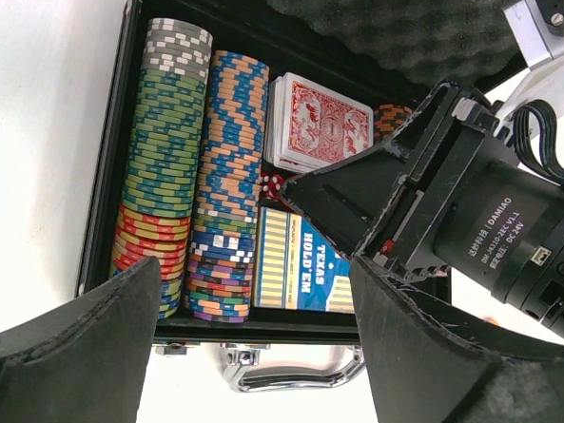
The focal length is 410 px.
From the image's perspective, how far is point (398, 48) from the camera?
32.1 cm

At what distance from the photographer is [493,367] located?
6.0cm

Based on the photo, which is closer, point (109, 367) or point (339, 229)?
point (109, 367)

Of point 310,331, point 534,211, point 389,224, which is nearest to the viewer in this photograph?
point 534,211

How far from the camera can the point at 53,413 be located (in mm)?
69

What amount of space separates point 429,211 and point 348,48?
0.178 metres

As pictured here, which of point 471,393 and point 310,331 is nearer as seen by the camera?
point 471,393

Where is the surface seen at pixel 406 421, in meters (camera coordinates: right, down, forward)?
(0.029, 0.048, 0.094)

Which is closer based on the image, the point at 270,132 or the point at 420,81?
the point at 270,132

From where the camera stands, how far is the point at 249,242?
0.793 ft

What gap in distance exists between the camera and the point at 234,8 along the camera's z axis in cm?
26.6

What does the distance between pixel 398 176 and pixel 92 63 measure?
19.2cm

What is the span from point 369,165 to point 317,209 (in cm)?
4.1

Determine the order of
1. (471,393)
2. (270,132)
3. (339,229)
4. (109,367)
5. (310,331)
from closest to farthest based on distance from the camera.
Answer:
(471,393) → (109,367) → (339,229) → (310,331) → (270,132)

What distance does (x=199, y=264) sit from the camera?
0.229 meters

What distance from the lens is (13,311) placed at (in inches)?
7.95

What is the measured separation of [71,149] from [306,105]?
0.532 ft

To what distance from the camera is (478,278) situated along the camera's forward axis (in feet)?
0.618

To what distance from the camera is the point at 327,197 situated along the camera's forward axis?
242 mm

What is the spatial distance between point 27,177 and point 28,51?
0.072 metres

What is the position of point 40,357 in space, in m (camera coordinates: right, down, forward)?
(-0.041, 0.025, 0.065)

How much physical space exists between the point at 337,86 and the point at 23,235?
9.40 inches

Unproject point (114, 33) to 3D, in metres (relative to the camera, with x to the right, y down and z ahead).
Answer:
(-0.107, -0.113, 0.254)
